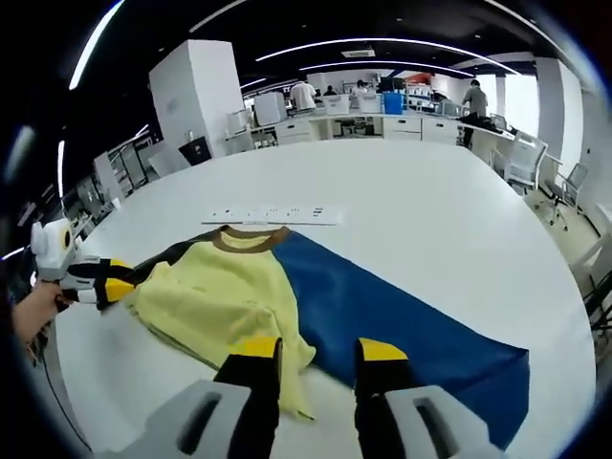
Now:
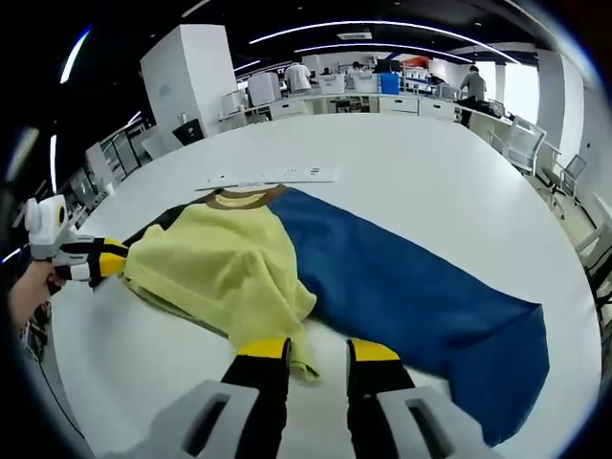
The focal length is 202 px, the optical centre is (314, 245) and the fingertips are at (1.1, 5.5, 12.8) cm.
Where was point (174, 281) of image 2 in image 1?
[181, 322]
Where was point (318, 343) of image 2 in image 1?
[317, 389]
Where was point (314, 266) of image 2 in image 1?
[314, 318]
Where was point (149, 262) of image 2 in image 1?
[158, 302]
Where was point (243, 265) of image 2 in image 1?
[247, 313]
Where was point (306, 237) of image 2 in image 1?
[308, 287]
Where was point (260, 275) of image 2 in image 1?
[263, 325]
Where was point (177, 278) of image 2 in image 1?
[184, 319]
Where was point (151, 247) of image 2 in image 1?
[159, 289]
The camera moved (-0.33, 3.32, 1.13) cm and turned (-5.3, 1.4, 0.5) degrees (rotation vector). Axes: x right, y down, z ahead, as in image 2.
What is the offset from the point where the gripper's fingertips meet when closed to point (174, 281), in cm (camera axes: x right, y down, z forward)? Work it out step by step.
Same point in image 1: (181, 322)
Lens distortion: too large to triangulate
Depth by eye ≈ 16.0 cm
Right of the camera ≈ -13.7 cm
Down from the camera ≈ 3.6 cm
Offset = (right, down, depth) − fingertips = (-13.7, 3.6, 16.0) − (1.1, 5.5, 12.8) = (-14.8, -1.9, 3.2) cm
Between the fingers? no
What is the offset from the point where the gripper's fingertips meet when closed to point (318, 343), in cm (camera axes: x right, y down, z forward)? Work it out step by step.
Same point in image 1: (317, 389)
Lens distortion: too large to triangulate
Depth by eye ≈ 12.9 cm
Right of the camera ≈ 0.3 cm
Down from the camera ≈ 6.9 cm
Offset = (right, down, depth) − fingertips = (0.3, 6.9, 12.9) − (1.1, 5.5, 12.8) = (-0.8, 1.4, 0.1) cm
Between the fingers? maybe
